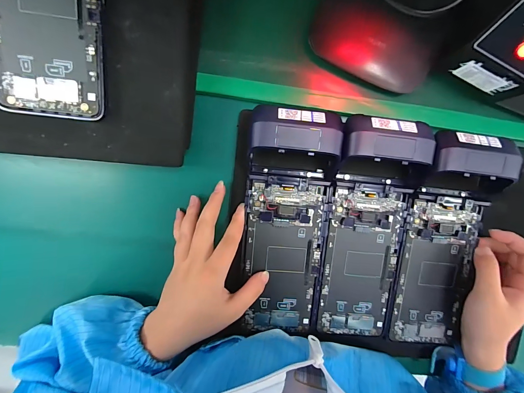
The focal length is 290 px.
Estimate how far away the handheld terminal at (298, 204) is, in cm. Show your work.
Edge pixels: (298, 108), (279, 329)
True size: about 21.7 cm
Size in the image = sqrt((298 - 279)^2 + (329 - 108)^2) = 222 px
Distance = focal length * true size / size in the image = 290 * 21.7 / 222 = 28.3 cm
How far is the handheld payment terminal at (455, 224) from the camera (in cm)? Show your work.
Edge pixels: (485, 135), (412, 343)
True size: about 22.8 cm
Size in the image = sqrt((485 - 412)^2 + (343 - 135)^2) = 220 px
Distance = focal length * true size / size in the image = 290 * 22.8 / 220 = 30.1 cm
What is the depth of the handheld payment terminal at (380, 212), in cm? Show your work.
Edge pixels: (393, 119), (353, 337)
True size: about 21.0 cm
Size in the image = sqrt((393 - 353)^2 + (337 - 119)^2) = 222 px
Distance = focal length * true size / size in the image = 290 * 21.0 / 222 = 27.4 cm
